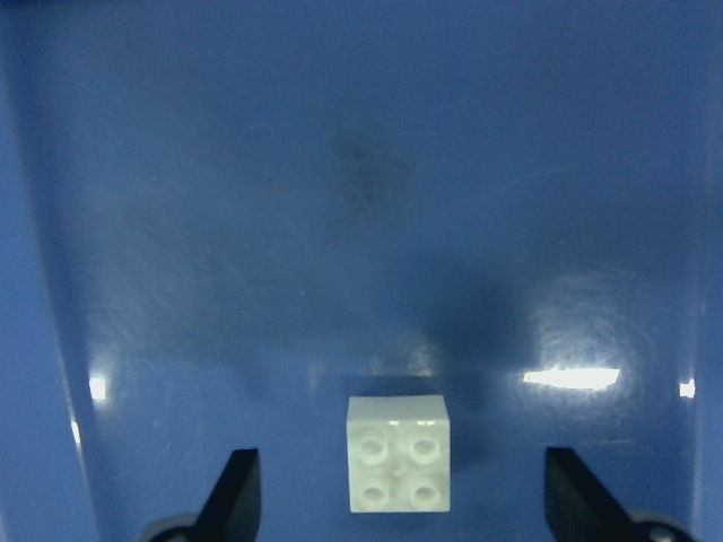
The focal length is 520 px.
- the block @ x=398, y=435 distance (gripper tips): 1.3 cm
